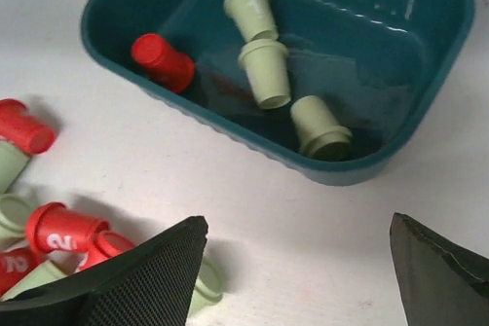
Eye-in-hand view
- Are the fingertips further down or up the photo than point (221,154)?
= down
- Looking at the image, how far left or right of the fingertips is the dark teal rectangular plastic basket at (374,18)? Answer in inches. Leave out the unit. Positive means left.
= -2.6
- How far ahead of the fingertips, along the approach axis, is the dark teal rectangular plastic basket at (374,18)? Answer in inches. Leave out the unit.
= 8.1
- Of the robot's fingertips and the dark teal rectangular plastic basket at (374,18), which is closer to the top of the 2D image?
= the dark teal rectangular plastic basket at (374,18)
